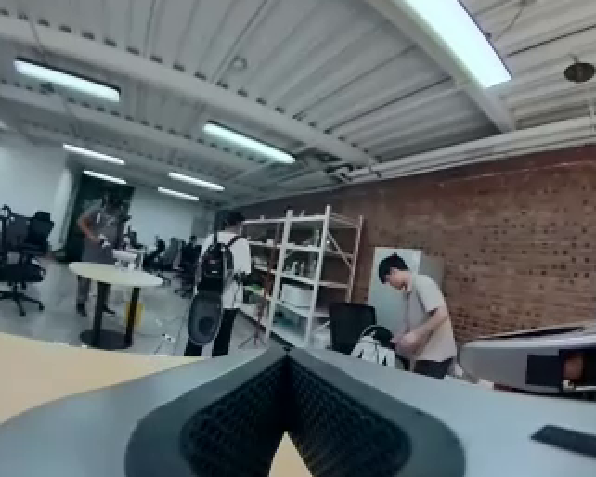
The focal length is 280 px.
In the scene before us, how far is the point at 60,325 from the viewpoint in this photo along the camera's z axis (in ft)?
8.044

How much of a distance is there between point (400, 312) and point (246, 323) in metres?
2.897

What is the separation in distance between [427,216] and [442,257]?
0.518 meters

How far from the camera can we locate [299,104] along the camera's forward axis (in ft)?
9.420

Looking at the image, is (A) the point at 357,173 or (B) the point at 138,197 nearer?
(A) the point at 357,173

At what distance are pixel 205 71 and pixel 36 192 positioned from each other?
15.845 ft

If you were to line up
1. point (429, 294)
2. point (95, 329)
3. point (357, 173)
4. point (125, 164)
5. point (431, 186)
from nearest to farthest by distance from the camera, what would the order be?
1. point (429, 294)
2. point (95, 329)
3. point (431, 186)
4. point (357, 173)
5. point (125, 164)

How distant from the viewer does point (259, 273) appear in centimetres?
531.4

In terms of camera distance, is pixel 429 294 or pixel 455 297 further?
pixel 455 297

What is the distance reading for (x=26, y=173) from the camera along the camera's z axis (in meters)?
4.170

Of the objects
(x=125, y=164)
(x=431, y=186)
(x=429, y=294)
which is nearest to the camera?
(x=429, y=294)

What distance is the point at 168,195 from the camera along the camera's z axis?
5689 mm

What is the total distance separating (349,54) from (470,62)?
0.988 m

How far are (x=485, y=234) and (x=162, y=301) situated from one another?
194.91 inches

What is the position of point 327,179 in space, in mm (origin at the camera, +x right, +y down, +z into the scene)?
(480, -946, 4395)

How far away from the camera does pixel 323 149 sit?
345.3 cm

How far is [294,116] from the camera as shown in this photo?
3.159 meters

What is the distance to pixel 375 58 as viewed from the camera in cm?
196.0

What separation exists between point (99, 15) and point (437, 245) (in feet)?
13.162

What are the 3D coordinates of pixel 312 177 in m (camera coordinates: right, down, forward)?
(0.248, -0.999, 4.495)

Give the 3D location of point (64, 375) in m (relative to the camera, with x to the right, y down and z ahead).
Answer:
(-0.708, 0.442, 0.668)

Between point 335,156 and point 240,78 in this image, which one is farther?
point 335,156

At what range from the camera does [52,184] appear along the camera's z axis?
4.507 meters
